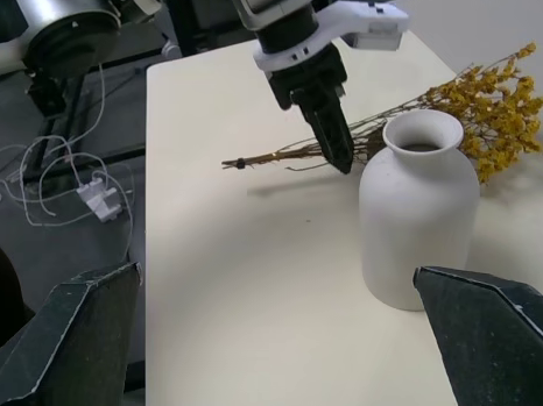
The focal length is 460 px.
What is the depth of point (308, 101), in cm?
37.5
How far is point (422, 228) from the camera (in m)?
0.291
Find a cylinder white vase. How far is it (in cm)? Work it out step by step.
Location: (418, 193)
Edge pixels: (360, 199), (473, 220)
Size in pixels = √((473 − 360)² + (220 − 199)²) = 115 px
Physical size ≈ 7.3 cm
Distance = focal length × physical size ÷ size in pixels = 460 × 7.3 ÷ 115 = 29.2 cm
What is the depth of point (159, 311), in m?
0.398
